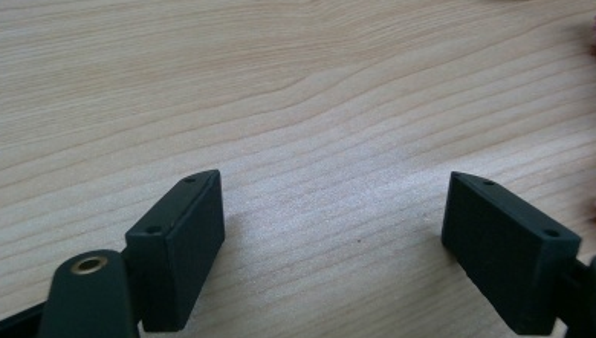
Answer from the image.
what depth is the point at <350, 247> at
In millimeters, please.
~105 mm

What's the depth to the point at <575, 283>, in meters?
~0.059 m

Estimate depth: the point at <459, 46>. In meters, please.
~0.149 m

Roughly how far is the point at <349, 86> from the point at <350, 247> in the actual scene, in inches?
~2.7 in

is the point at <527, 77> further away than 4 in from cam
Yes

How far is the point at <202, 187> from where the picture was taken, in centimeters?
~8.1 cm

